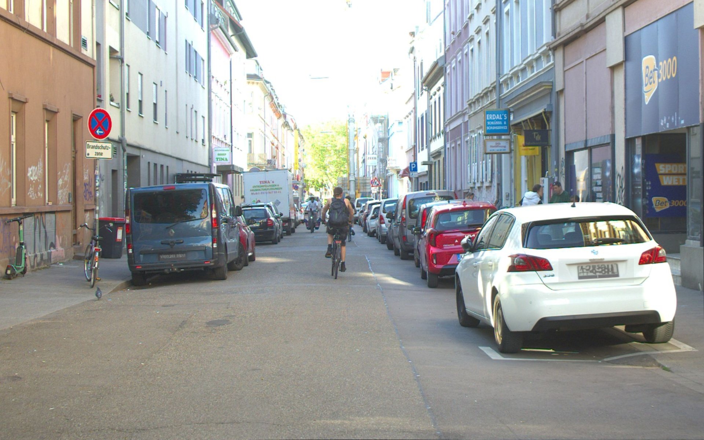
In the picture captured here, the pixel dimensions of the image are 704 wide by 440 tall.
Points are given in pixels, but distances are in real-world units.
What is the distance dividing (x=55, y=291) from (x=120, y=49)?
15660 millimetres

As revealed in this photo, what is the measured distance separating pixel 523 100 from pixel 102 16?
12211mm

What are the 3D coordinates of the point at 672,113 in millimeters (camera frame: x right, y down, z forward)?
(5253, -1652, 20449)

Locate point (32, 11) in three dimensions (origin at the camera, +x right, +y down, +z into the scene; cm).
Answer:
(-652, -417, 2583)

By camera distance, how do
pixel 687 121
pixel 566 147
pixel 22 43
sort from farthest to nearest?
pixel 566 147
pixel 22 43
pixel 687 121

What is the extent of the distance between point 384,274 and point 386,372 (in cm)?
1419

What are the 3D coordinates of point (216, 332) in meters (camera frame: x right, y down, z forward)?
(-1.52, 1.32, 14.32)

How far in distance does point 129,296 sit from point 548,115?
16.2m

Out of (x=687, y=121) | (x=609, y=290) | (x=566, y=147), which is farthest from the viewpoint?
(x=566, y=147)

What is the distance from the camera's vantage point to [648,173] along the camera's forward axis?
2250 centimetres

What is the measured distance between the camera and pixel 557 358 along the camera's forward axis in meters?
12.5

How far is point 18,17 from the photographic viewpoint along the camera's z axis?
24.4m

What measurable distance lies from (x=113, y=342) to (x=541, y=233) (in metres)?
4.68

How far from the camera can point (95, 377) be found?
10.8 m

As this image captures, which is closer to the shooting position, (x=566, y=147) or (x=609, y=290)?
(x=609, y=290)

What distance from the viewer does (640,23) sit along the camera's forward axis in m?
22.6

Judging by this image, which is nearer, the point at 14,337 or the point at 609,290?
the point at 609,290

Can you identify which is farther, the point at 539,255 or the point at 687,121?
the point at 687,121

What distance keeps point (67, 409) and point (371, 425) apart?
2.28 meters

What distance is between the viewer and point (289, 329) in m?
14.5

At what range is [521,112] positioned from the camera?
37316mm

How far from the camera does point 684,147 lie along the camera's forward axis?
22.0m

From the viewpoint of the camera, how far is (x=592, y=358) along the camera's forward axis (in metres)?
12.5
